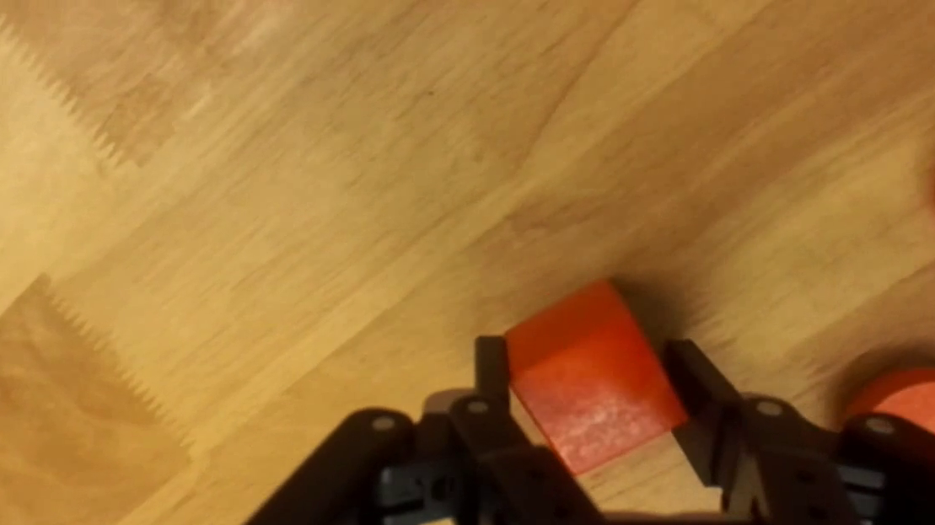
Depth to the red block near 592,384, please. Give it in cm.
14.8
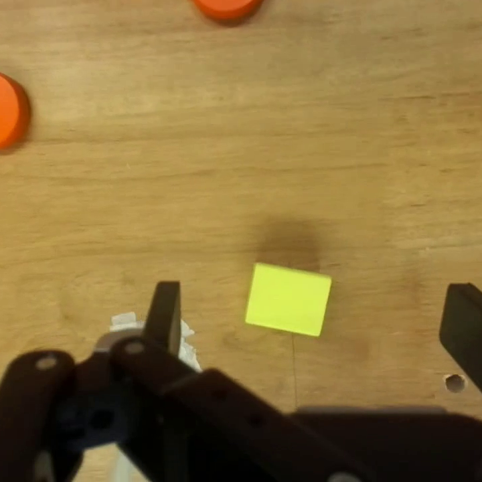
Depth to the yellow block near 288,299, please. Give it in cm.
21.8
